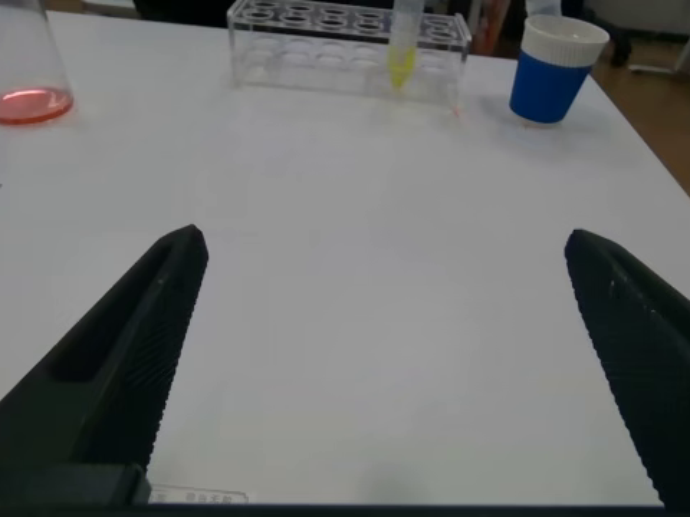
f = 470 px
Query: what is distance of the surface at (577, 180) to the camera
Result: It's about 41.7 cm away.
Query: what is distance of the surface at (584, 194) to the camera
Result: It's about 40.1 cm away.
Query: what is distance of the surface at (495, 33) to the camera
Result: It's about 126.9 cm away.
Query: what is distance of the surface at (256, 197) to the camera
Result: It's about 36.4 cm away.
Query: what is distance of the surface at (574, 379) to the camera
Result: It's about 26.3 cm away.
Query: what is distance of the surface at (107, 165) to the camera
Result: It's about 37.8 cm away.
